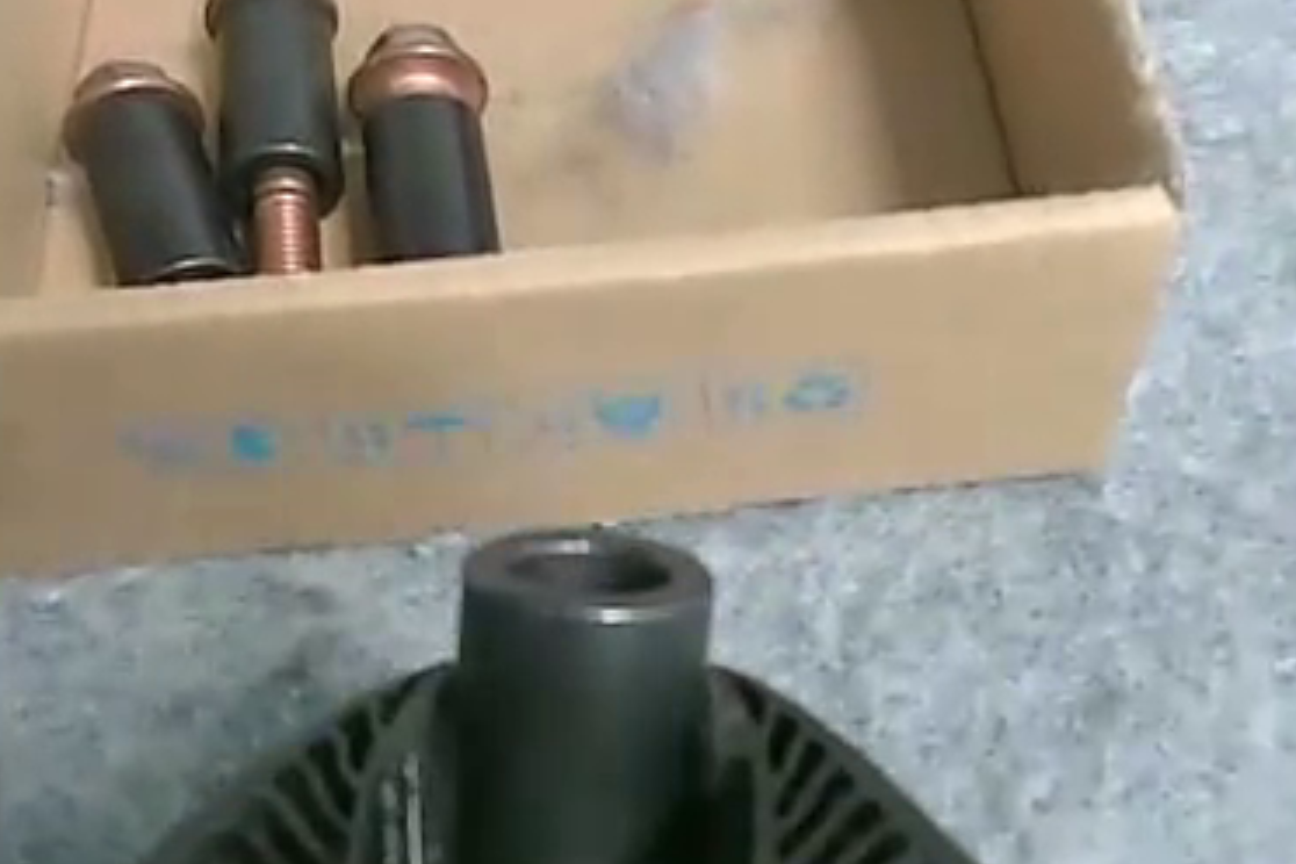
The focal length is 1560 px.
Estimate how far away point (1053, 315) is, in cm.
17.5
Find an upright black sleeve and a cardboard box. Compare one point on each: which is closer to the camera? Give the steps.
Upright black sleeve: pixel (576, 778), depth ≈ 11.5 cm
Cardboard box: pixel (513, 416), depth ≈ 18.3 cm
Compare the depths: 11.5 < 18.3
Answer: upright black sleeve
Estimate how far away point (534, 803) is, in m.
0.115
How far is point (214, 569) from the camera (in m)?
0.204
